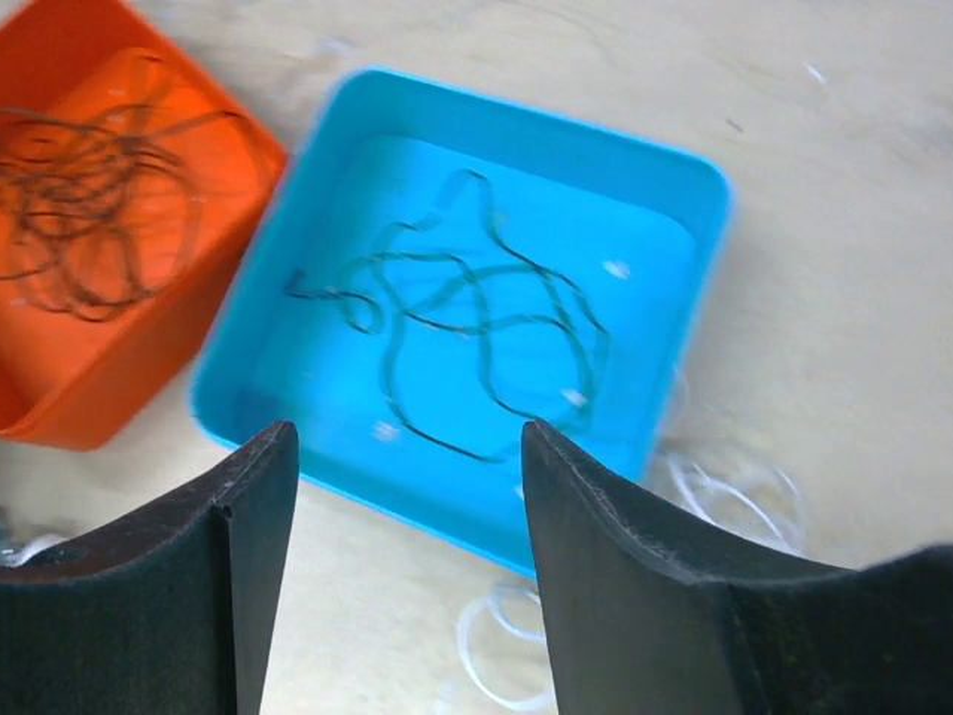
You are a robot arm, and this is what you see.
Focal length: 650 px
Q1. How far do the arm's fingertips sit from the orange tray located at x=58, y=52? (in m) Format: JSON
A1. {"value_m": 0.35}

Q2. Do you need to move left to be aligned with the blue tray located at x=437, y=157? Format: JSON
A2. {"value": false}

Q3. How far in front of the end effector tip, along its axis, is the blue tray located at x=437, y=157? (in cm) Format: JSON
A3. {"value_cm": 22}

